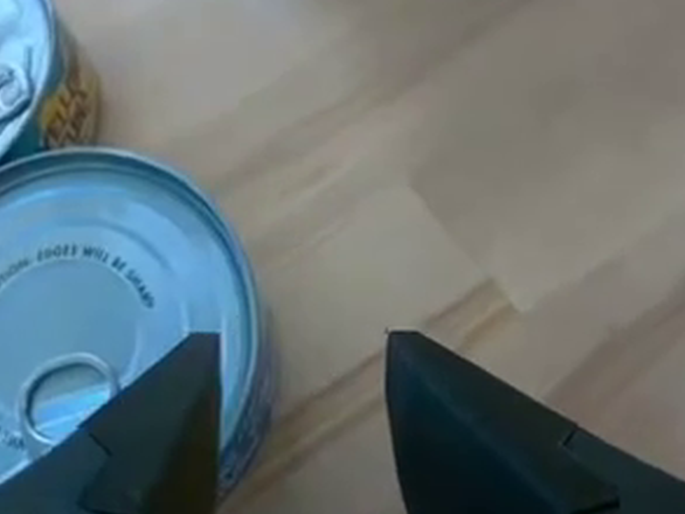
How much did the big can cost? Can't tell from the photo.
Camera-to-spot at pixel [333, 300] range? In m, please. 0.181
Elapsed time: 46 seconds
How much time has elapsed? 46 seconds have elapsed.
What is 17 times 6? 17 times 6 is 102.
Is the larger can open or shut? The larger can is shut.
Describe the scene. Two metal cans with pull tabs stand at the left side of a light wooden surface, one of them only partly in view. Two dark gripper fingers reach in from the bottom of the photo. The rest of the surface is bare.
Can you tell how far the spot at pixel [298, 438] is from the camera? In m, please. 0.171
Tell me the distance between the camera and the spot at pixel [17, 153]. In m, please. 0.171
